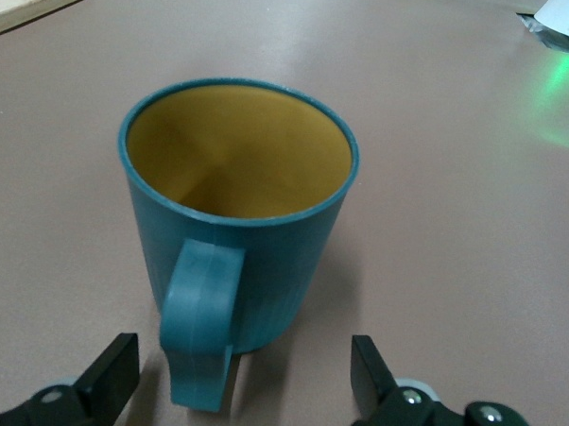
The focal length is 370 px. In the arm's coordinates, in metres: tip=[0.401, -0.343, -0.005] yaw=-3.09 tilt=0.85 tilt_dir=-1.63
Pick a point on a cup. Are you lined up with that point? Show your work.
Cup: at (240, 165)
Spot straight below the gripper: (246, 341)
Error right in the picture: about -0.009 m
Error up in the picture: about 0.063 m
Picture right, in the arm's axes = (cos(yaw), sin(yaw)) = (cos(-3.09), sin(-3.09)) = (-0.999, -0.052)
Picture up, in the arm's axes = (-sin(yaw), cos(yaw)) = (0.052, -0.999)
Move = error right * picture right + error up * picture up = -0.009 * (-0.999, -0.052) + 0.063 * (0.052, -0.999) = (0.012, -0.062) m
New position = tip + move = (0.401, -0.343) + (0.012, -0.062) = (0.413, -0.405) m
Distance to move = sqrt(0.012^2 + (-0.062)^2) = 0.063 m
Lined up (within 0.02 m)? 0.063 >= 0.02, so no
